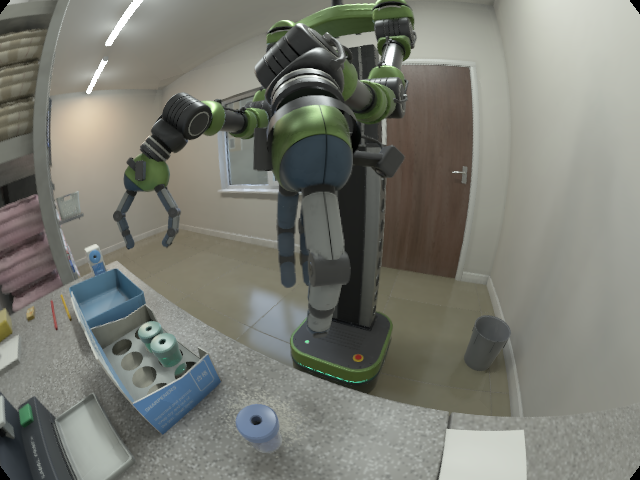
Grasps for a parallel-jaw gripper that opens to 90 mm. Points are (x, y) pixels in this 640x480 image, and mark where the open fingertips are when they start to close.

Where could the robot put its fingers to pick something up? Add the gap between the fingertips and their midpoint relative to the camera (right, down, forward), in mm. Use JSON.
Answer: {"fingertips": [[234, 444], [290, 422]], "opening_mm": 59, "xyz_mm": [-53, 180, 162]}

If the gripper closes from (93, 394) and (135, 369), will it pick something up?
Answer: Yes

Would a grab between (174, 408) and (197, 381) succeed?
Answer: No

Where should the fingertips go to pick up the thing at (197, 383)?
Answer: [[94, 388], [127, 363]]

